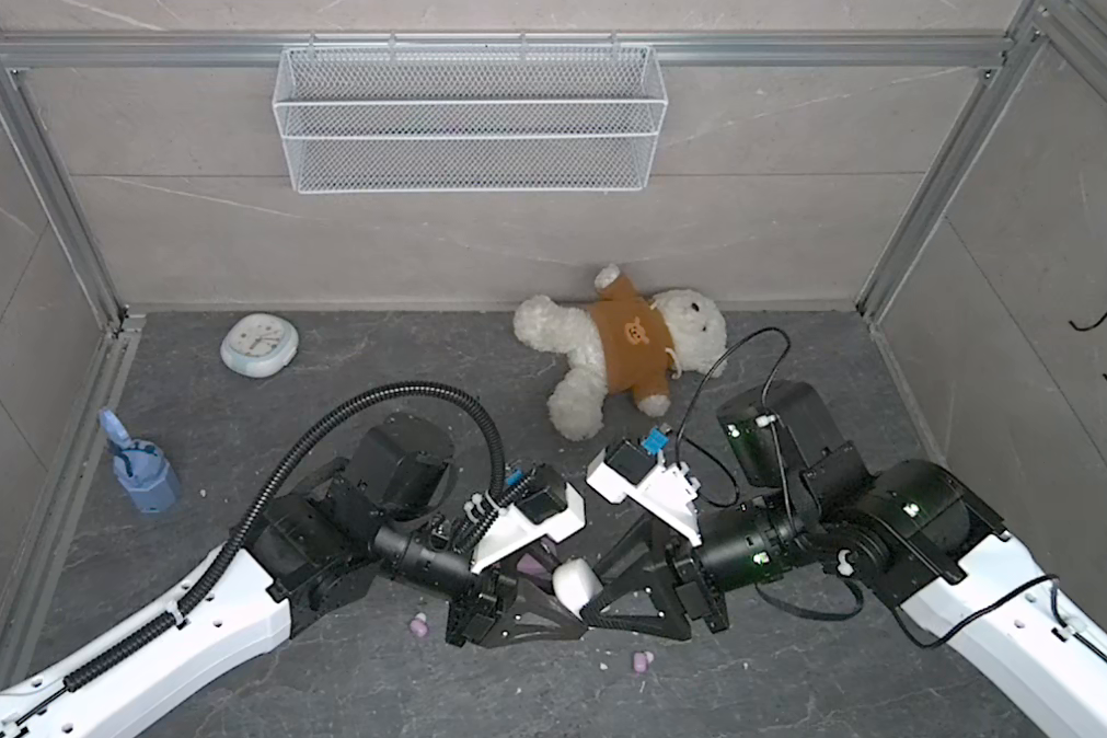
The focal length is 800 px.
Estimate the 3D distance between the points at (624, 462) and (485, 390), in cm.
56.7
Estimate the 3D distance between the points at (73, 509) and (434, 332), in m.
0.547
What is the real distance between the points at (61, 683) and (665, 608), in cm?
39.5
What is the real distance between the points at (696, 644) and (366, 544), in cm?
50.8
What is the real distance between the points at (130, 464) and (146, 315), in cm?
39.7
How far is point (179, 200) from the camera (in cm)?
110.2
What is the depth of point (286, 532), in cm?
53.4
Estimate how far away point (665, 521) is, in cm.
57.4
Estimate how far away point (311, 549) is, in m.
0.527
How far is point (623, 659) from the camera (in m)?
0.889
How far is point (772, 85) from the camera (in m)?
0.995
